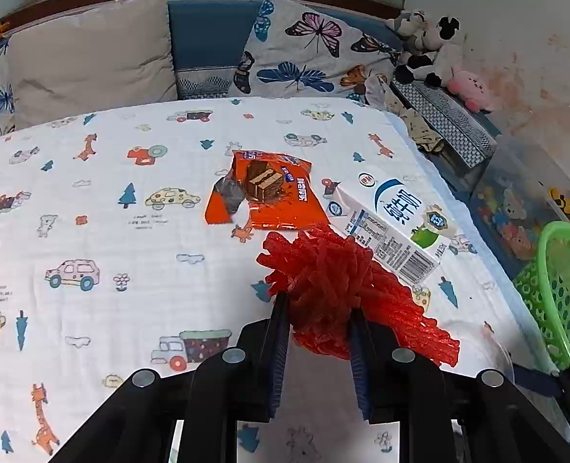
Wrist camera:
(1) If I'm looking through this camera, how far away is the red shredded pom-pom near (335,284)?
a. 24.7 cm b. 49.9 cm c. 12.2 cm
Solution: c
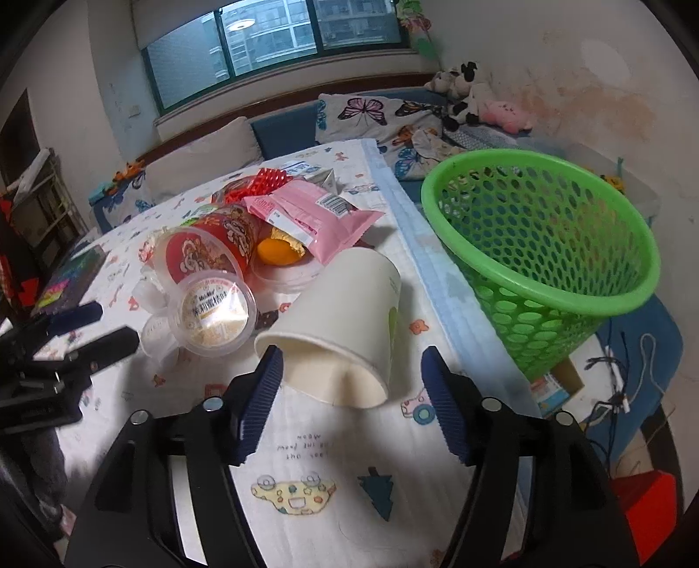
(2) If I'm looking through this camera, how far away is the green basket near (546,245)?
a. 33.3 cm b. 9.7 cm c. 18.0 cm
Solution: a
